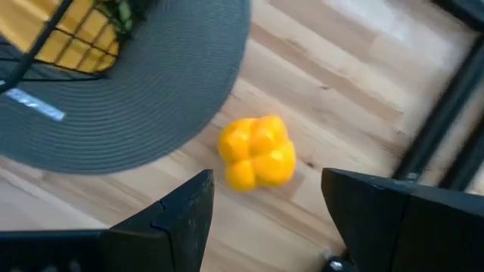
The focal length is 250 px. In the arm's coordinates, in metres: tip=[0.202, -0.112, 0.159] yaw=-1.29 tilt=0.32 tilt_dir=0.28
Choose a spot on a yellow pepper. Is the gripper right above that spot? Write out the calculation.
Yellow pepper: pixel (255, 146)
Where the gripper would land: (258, 153)
Gap right in the picture ≈ -0.002 m
Gap up in the picture ≈ 0.005 m
Picture right, in the arm's axes = (cos(yaw), sin(yaw)) = (cos(-1.29), sin(-1.29)) = (0.277, -0.961)
Picture up, in the arm's axes = (-sin(yaw), cos(yaw)) = (0.961, 0.277)
Move = gap right · picture right + gap up · picture up = -0.002 · (0.277, -0.961) + 0.005 · (0.961, 0.277) = (0.004, 0.003) m
New position = tip + move = (0.202, -0.112) + (0.004, 0.003) = (0.206, -0.109) m
Distance to move = √(0.004² + 0.003²) = 0.005 m
Lined up (within 0.02 m)? 0.005 < 0.02, so yes
